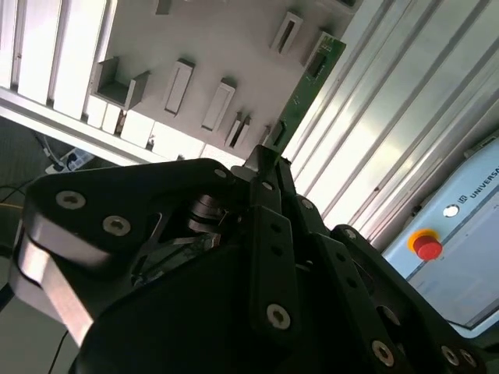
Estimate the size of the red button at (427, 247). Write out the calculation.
Actual size: about 3.2 cm
Edges: (417, 238), (437, 257)
Size in the image = sqrt((437 - 417)^2 + (257 - 238)^2) = 28 px
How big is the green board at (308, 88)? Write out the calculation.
Actual size: about 6.0 cm
Edges: (277, 150), (335, 38)
Size in the image = sqrt((335 - 277)^2 + (150 - 38)^2) = 126 px
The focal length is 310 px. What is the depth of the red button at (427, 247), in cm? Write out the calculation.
Distance from the camera = focal length * actual size / size in the image = 310 * 3.2 / 28 = 35.4 cm
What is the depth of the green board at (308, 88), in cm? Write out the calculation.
Distance from the camera = focal length * actual size / size in the image = 310 * 6.0 / 126 = 14.8 cm
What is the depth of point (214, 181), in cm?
10.6
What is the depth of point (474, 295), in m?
0.435
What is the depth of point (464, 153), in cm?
34.9
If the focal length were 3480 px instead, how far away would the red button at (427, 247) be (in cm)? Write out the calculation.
Distance from the camera = focal length * actual size / size in the image = 3480 * 3.2 / 28 = 397.7 cm
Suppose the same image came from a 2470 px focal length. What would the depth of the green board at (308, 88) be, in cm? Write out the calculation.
Distance from the camera = focal length * actual size / size in the image = 2470 * 6.0 / 126 = 117.6 cm
